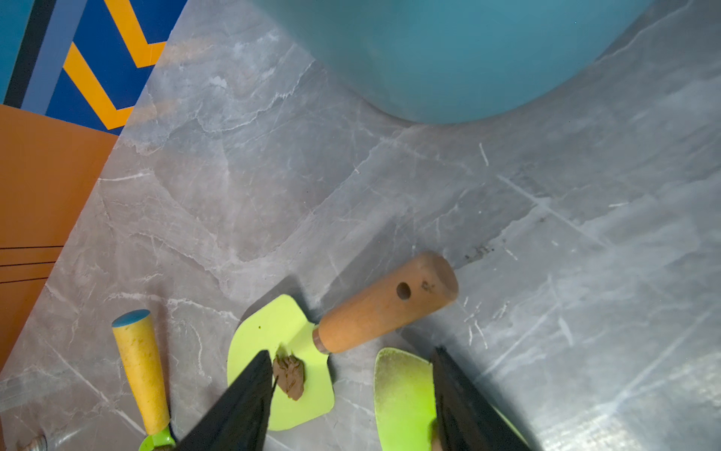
- left or right from the fingertips to the light-green trowel at column 281, row 331: left
- the light-green trowel at column 281, row 331 forward distance from tips along the tool axis (inches): 2.4
